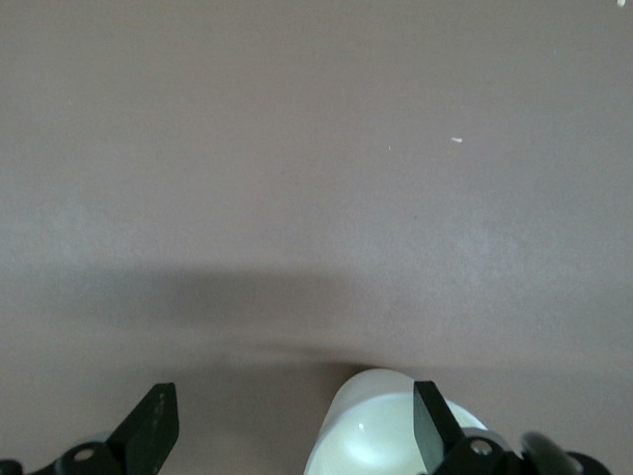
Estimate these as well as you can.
In this image, the depth of the surface at (330,356) is roughly 9 inches.
In this image, the depth of the surface at (397,258) is roughly 9 inches.
In this image, the depth of the surface at (174,333) is roughly 9 inches.
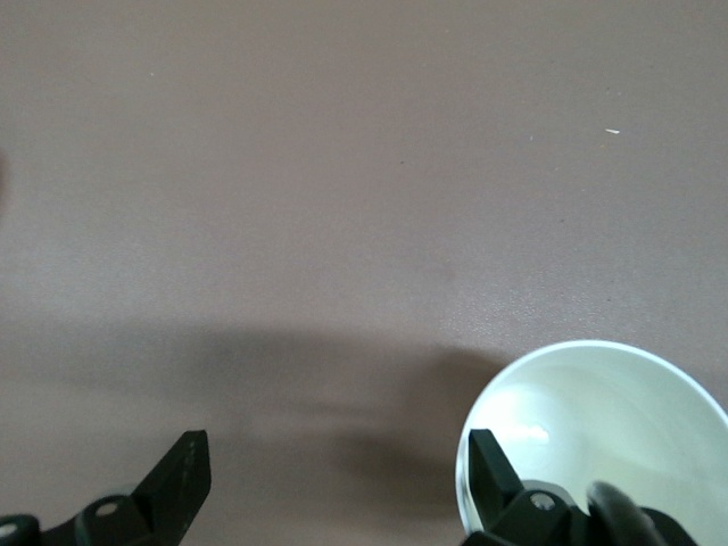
In this image, the depth of the surface at (410,189) is roughly 9 inches.
In this image, the depth of the surface at (385,406) is roughly 8 inches.
In this image, the depth of the surface at (129,30) is roughly 9 inches.
